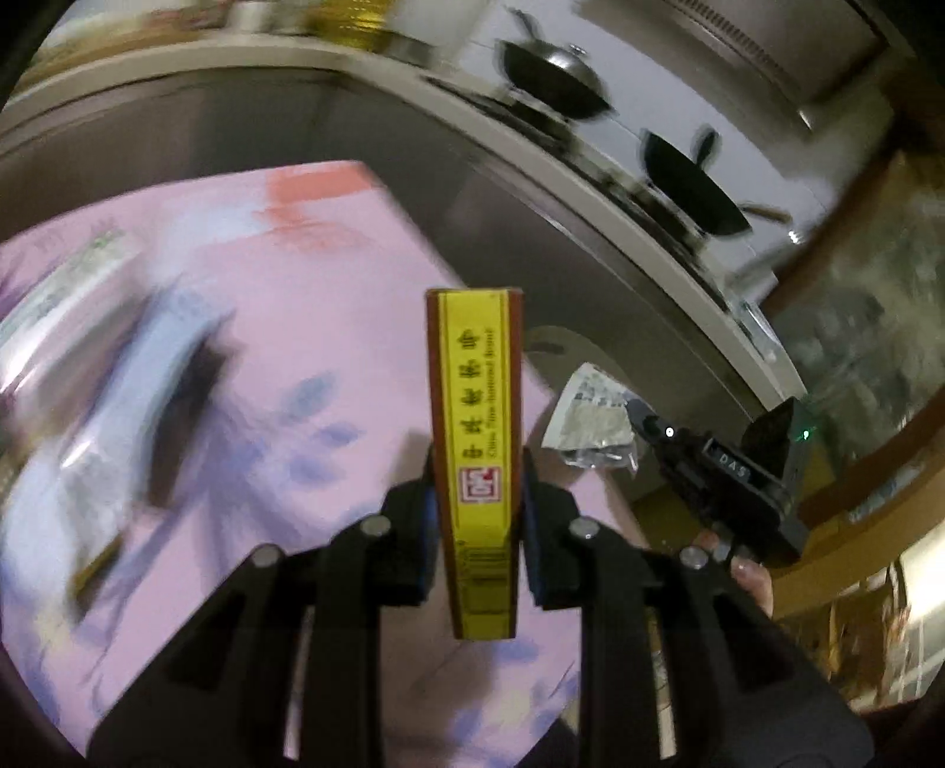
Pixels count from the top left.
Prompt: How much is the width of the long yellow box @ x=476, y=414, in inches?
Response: Around 0.8 in

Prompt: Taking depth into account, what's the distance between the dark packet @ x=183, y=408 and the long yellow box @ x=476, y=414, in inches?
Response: Around 7.7 in

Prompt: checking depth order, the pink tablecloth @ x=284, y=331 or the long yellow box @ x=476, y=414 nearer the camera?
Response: The long yellow box

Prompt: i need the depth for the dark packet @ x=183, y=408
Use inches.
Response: Around 6.6 in

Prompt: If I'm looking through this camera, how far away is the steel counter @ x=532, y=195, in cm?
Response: Around 54.4 cm

